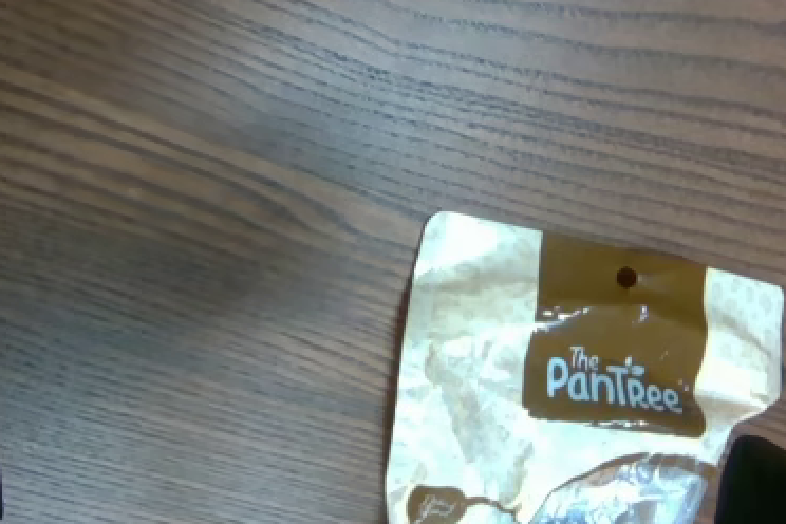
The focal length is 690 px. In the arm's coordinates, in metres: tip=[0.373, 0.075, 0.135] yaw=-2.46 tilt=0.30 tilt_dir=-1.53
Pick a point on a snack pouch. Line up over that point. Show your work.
Snack pouch: at (590, 349)
Where the gripper would land: (265, 242)
Gap right in the image ≈ 0.119 m
Gap up in the image ≈ -0.044 m
Image right, in the arm's axes = (cos(yaw), sin(yaw)) = (cos(-2.46), sin(-2.46)) = (-0.777, -0.630)
Image up, in the arm's axes = (-sin(yaw), cos(yaw)) = (0.630, -0.777)
Move = gap right × image right + gap up × image up = 0.119 × (-0.777, -0.630) + (-0.044) × (0.630, -0.777) = (-0.120, -0.041) m
Goal = tip + move = (0.373, 0.075) + (-0.120, -0.041) = (0.253, 0.034) m
Distance to move = √((-0.120)² + (-0.041)²) = 0.127 m
Already lined up (within 0.02 m)? 0.127 ≥ 0.02, so no
